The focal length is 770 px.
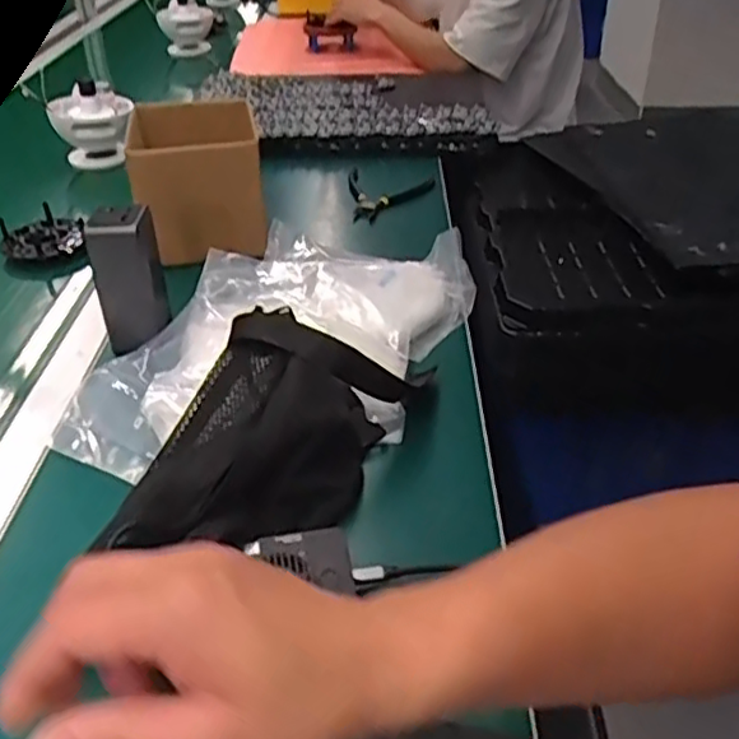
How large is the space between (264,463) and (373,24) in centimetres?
97.5

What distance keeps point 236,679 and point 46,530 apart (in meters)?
0.325

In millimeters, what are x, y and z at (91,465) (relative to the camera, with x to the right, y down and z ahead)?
(-208, 72, 572)

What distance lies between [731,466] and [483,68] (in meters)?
0.678

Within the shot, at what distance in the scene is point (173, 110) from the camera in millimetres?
812

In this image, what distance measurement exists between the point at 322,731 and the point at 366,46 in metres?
1.240

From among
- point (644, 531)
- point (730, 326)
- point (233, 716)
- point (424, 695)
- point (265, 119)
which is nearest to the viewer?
point (233, 716)

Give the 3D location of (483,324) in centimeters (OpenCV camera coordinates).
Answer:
(12.4, -4.9, 83.3)

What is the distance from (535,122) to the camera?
1.261 meters

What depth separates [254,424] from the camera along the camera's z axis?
1.635 ft

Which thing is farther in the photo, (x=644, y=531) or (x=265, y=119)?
(x=265, y=119)

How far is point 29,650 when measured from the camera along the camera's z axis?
26.6 centimetres

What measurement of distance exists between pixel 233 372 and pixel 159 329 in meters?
0.190

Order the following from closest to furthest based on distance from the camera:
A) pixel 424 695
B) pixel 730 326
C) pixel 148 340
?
pixel 424 695 < pixel 148 340 < pixel 730 326

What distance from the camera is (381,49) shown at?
1.265m

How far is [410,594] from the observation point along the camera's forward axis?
0.313 m

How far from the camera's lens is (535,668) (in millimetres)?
317

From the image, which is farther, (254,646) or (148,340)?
(148,340)

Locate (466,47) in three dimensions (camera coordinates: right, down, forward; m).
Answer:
(0.150, -0.496, 1.181)

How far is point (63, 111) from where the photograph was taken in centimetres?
102.1

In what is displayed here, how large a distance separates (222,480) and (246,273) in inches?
11.72

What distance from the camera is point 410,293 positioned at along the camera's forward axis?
71.5cm
